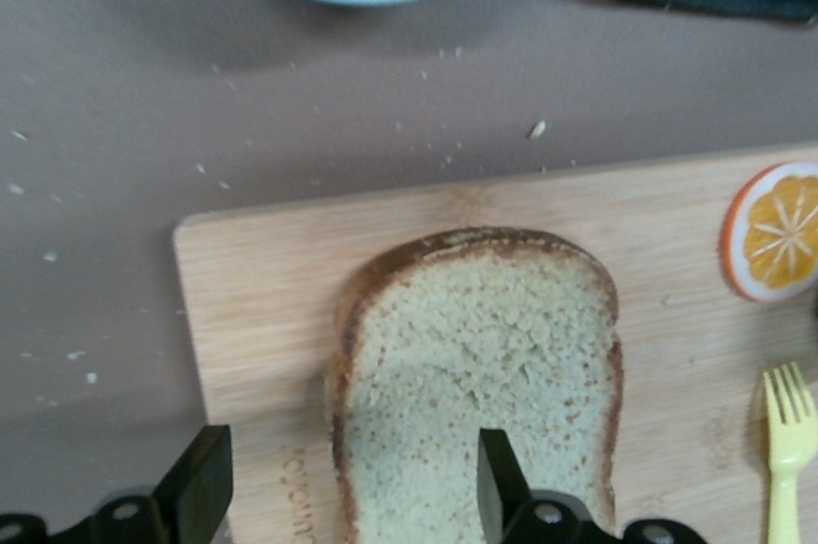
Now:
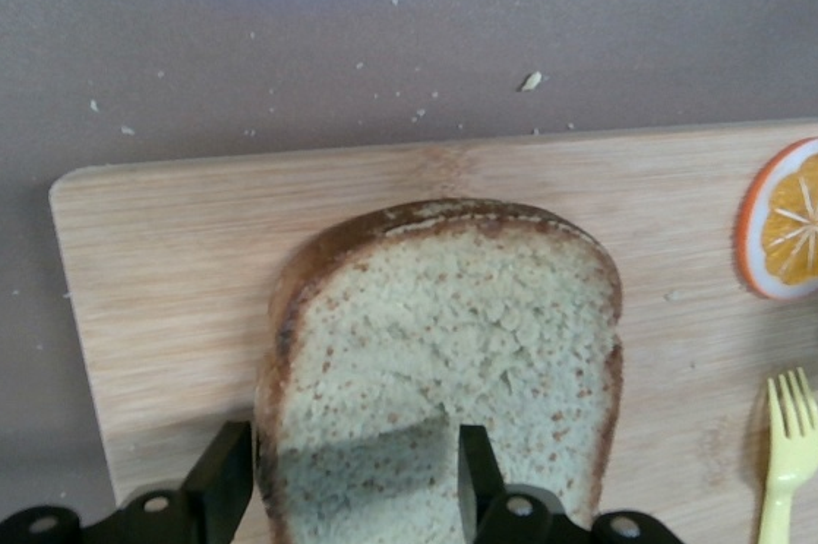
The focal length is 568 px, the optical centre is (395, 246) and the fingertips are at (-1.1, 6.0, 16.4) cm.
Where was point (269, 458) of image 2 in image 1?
[338, 434]
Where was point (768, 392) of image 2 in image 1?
[765, 384]
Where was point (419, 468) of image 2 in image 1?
[456, 444]
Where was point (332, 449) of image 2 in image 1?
[386, 427]
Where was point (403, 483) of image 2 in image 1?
[443, 456]
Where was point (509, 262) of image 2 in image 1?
[522, 277]
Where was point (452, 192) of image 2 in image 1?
[475, 222]
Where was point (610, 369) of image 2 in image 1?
[612, 362]
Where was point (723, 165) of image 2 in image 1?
[705, 190]
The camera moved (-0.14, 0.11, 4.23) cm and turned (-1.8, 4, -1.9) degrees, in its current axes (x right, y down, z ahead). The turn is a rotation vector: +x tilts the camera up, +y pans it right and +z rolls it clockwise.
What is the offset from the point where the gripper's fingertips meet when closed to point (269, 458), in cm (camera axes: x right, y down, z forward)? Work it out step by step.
Match in image 1: (338, 434)
Lens distortion: small
With the camera's turn undone = (338, 434) rotated by (1.8, -4, 1.9) degrees = (292, 413)
Parallax in y = 413 - 458 = -45 px
Pixels from centre = 413 - 246 = 167 px
Depth = (focal length * move down - pixels from centre * move ahead) / parallax = (568 * 0.11 - 167 * 4.23) / (-45) = (62.48 - 706.41) / (-45) = -643.93 / (-45) = 14.3 cm
Right of the camera = (x - centre x) * depth / focal length = (269 - 395) * 14.3 / 568 = -3.2 cm
Down from the camera = (y - centre y) * depth / focal length = (458 - 246) * 14.3 / 568 = 5.3 cm
Offset = (right, down, depth) - fingertips = (-3.2, 5.3, 14.3) - (-1.1, 6.0, 16.4) = (-2.1, -0.7, -2.1) cm
Would the fingertips close on that exact spot? maybe
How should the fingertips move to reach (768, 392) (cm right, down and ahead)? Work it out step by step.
Match in image 1: (765, 384)
Lens distortion: small
With the camera's turn undone = (765, 384) rotated by (1.8, -4, 1.9) degrees = (704, 371)
Parallax in x = 704 - 768 = -64 px
Pixels from centre = 704 - 395 = 309 px
Depth = (focal length * move right - pixels from centre * move ahead) / parallax = (568 * (-0.14) - 309 * 4.23) / (-64) = (-79.52 - 1307.07) / (-64) = -1386.59 / (-64) = 21.7 cm
Right of the camera: about 14.4 cm
Down from the camera: about 5.7 cm
Offset = (right, down, depth) - fingertips = (14.4, 5.7, 21.7) - (-1.1, 6.0, 16.4) = (15.5, -0.3, 5.3) cm
Would the fingertips close on that exact spot? no
